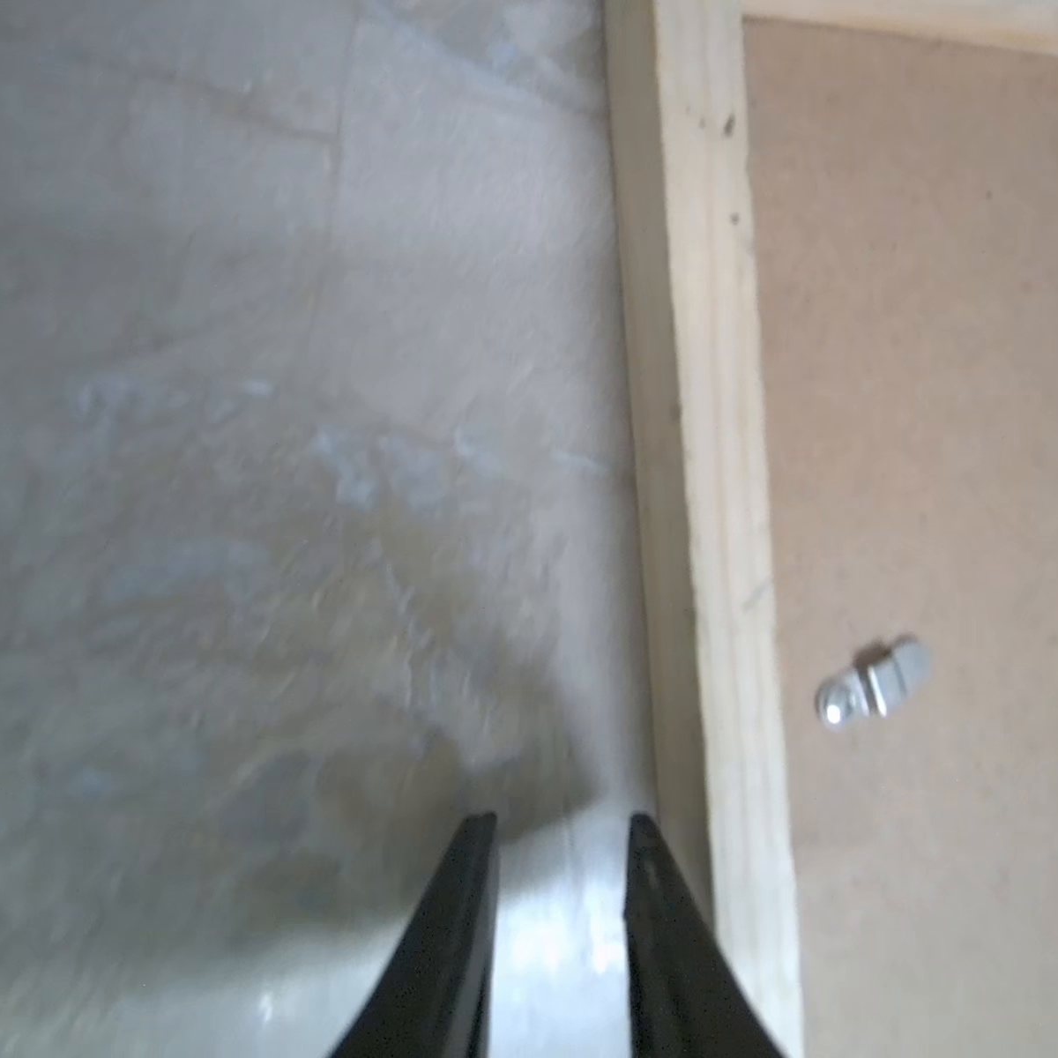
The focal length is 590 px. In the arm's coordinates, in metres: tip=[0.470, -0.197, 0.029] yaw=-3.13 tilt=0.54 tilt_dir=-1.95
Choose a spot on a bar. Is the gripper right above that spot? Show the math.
Bar: at (715, 459)
Where the gripper would land: (538, 818)
Gap right in the image ≈ 0.026 m
Gap up in the image ≈ 0.059 m
Image right, in the arm's axes = (cos(yaw), sin(yaw)) = (cos(-3.13), sin(-3.13)) = (-1.000, -0.012)
Image up, in the arm's axes = (-sin(yaw), cos(yaw)) = (0.012, -1.000)
Move = gap right × image right + gap up × image up = 0.026 × (-1.000, -0.012) + 0.059 × (0.012, -1.000) = (-0.025, -0.059) m
Target = tip + move = (0.470, -0.197) + (-0.025, -0.059) = (0.445, -0.256) m
Distance to move = √((-0.025)² + (-0.059)²) = 0.064 m
Lined up (within 0.02 m)? 0.064 ≥ 0.02, so no
